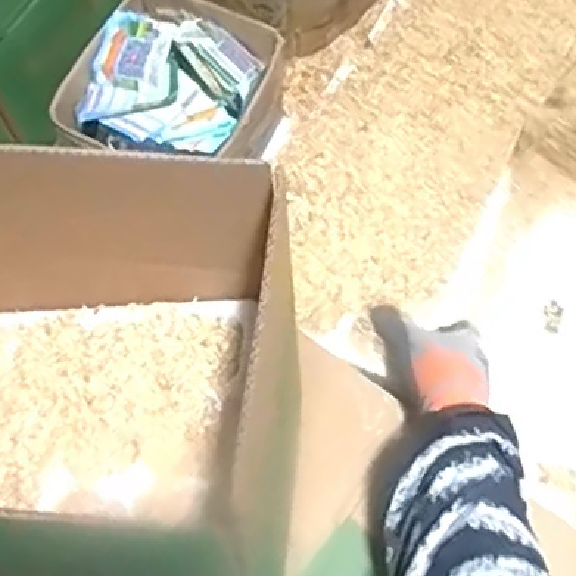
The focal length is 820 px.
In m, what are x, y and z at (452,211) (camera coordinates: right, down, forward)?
(0.142, -0.066, 0.707)

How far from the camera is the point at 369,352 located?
0.66 m

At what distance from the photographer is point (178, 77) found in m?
0.71

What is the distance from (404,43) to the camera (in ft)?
2.59

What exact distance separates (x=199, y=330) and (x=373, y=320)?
202mm

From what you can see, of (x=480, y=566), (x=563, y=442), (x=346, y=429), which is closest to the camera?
(x=480, y=566)

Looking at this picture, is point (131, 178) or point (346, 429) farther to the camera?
point (346, 429)

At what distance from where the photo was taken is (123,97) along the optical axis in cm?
71.7

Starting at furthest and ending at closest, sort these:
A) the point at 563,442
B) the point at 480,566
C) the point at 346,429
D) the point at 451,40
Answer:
the point at 451,40 > the point at 563,442 > the point at 346,429 > the point at 480,566

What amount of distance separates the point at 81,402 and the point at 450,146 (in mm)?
409

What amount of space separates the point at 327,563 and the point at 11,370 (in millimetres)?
256

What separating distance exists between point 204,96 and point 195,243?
0.874 ft

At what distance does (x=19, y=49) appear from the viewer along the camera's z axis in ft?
2.56

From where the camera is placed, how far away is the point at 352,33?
892mm

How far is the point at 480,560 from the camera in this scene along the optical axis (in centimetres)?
44.7

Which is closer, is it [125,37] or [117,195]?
[117,195]

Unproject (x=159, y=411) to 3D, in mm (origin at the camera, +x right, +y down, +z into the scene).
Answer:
(-76, 73, 491)

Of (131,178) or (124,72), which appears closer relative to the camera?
(131,178)

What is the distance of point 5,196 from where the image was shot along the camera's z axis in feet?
1.58

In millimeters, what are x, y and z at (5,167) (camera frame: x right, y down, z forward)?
(-158, -68, 456)

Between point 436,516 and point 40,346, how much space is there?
27.2 cm

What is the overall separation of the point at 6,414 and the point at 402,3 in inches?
21.65

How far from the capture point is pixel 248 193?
0.45 m
